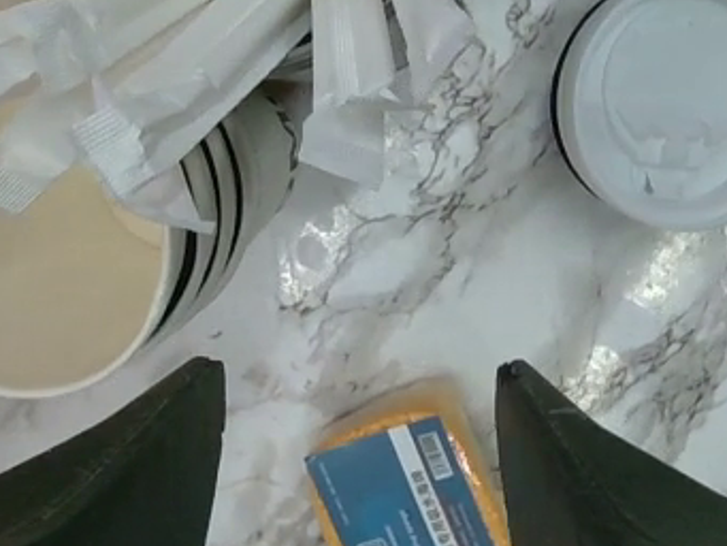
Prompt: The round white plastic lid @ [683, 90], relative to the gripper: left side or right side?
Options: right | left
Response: right

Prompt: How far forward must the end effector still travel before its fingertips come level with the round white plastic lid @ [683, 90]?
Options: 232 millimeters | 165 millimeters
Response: 165 millimeters

